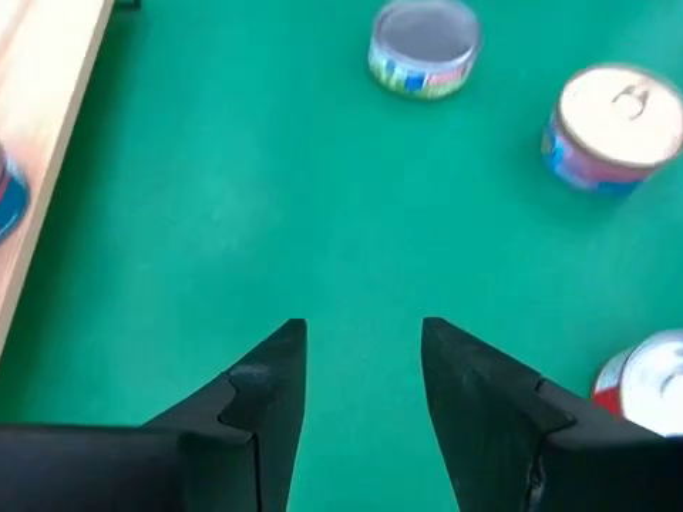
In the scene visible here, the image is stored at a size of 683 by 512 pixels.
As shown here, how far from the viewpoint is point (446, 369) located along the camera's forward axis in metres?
0.09

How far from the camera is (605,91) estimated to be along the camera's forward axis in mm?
324

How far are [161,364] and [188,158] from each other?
0.499ft

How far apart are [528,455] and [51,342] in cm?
29.3

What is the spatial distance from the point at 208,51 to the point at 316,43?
0.301 feet

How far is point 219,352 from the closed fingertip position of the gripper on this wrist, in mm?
186

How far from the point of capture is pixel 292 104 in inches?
14.27

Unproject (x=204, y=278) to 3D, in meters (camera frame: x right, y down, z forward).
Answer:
(-0.089, 0.014, 0.295)

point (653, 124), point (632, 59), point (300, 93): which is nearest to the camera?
point (653, 124)

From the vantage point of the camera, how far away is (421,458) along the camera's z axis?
0.26 m

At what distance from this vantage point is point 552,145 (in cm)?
33.1

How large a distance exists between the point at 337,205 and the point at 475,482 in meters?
0.26

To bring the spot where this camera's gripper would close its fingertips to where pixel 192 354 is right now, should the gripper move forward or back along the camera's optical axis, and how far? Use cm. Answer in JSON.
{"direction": "forward", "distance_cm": 16.3}

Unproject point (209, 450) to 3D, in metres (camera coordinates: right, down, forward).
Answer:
(-0.012, 0.017, 0.040)

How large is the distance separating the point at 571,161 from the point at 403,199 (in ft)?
0.38

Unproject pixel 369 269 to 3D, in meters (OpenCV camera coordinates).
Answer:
(0.018, 0.009, 0.304)

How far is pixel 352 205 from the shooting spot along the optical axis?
324mm

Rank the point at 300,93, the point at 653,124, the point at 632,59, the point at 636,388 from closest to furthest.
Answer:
the point at 636,388
the point at 653,124
the point at 300,93
the point at 632,59

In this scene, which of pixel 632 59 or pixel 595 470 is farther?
pixel 632 59

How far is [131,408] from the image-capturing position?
0.26 m

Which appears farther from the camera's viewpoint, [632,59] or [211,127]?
[632,59]

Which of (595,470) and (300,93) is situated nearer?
(595,470)

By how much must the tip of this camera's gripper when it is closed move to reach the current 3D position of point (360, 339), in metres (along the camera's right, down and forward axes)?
(0.007, 0.031, 0.174)

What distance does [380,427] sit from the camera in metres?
0.26

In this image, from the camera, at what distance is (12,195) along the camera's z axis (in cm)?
24.6

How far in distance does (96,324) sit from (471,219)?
256mm

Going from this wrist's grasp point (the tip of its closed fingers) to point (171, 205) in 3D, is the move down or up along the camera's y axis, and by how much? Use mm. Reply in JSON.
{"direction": "up", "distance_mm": 55}
